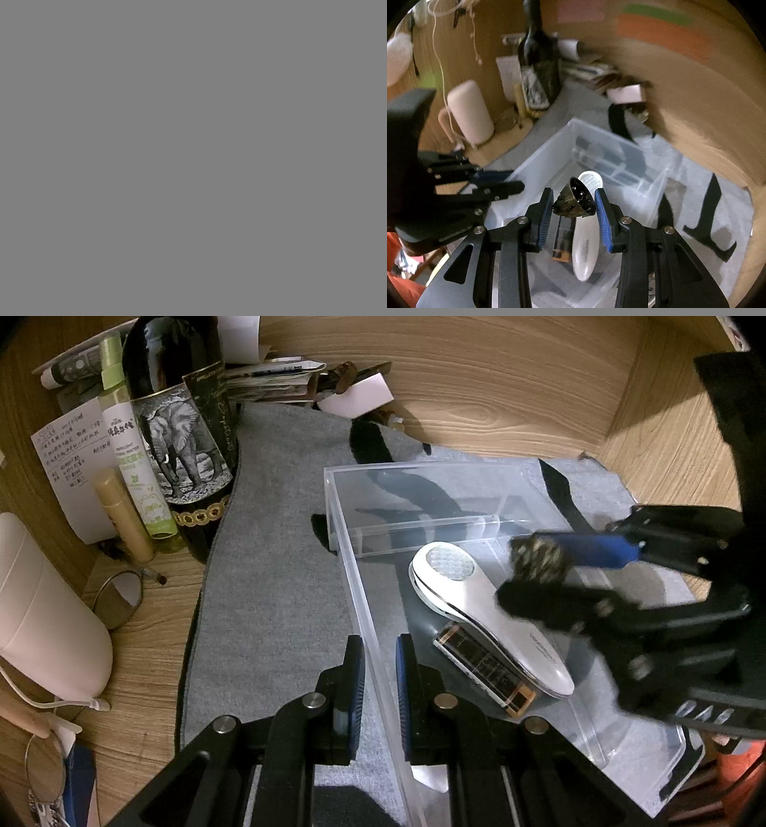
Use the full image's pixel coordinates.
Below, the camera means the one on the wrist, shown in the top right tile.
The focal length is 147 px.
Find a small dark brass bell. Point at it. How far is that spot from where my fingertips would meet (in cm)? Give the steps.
Where the fingertips would meet: pixel (574, 197), depth ≈ 12.9 cm
Small dark brass bell: pixel (576, 201), depth ≈ 10.5 cm
Forward = object depth − fingertip depth = 10.5 − 12.9 = -2.4 cm
Right of the fingertips ≈ 0.2 cm
Down from the fingertips ≈ -0.3 cm
Straight-line distance = √(forward² + right² + down²) = √((-2.4)² + 0.2² + (-0.3)²) = 2.4 cm
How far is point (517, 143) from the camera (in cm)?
31.9
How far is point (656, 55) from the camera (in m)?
0.215
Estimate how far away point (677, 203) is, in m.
0.200
